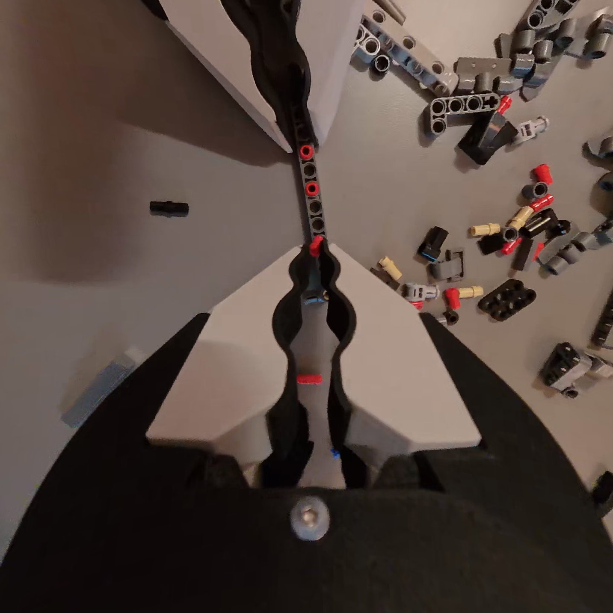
Q: Is the spot at x=198, y=153 more than 0.3 m from where the picture was taken? (Y/N)
A: N
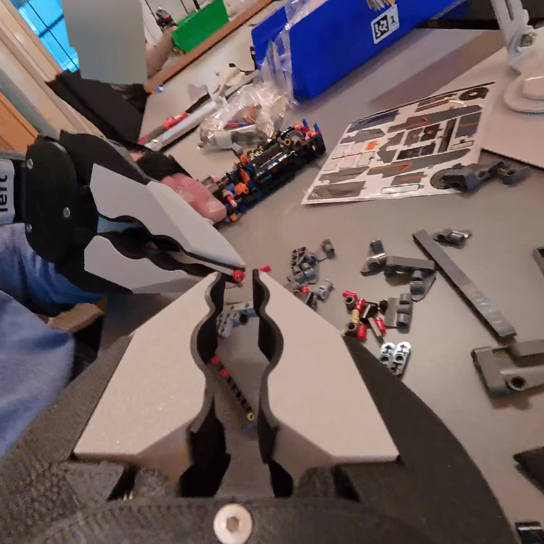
Q: Is the spot at x=430, y=502 more than 0.1 m from where the picture was taken? (Y/N)
A: N
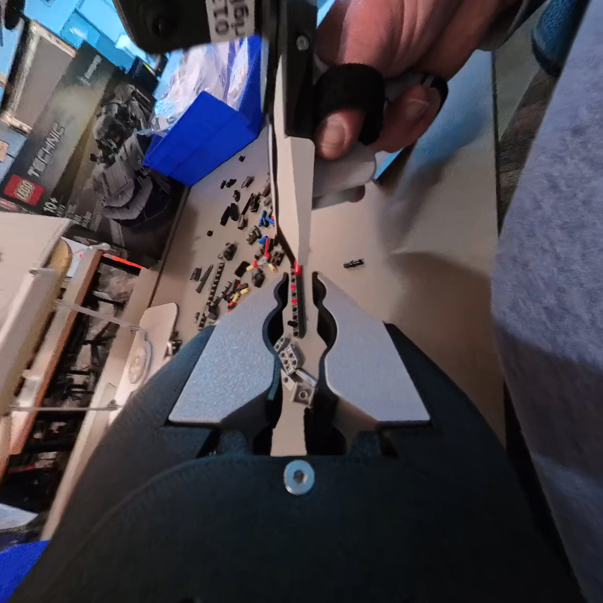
Q: Is the spot at x=342, y=36 more than 0.2 m from where the picture was taken? (Y/N)
A: N
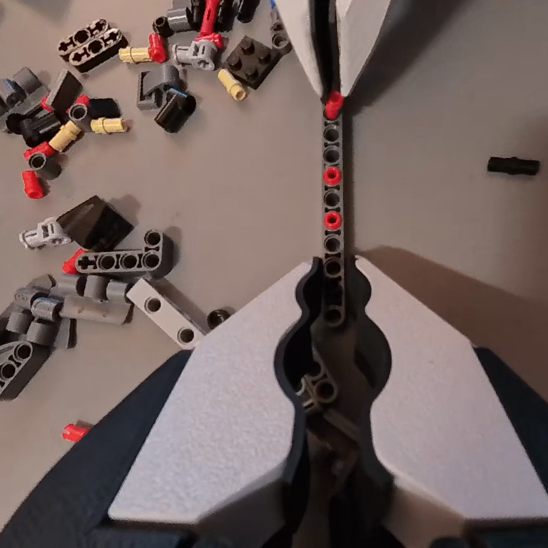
Q: Is the spot at x=447, y=479 more than 0.2 m from where the picture was taken? (Y/N)
A: N
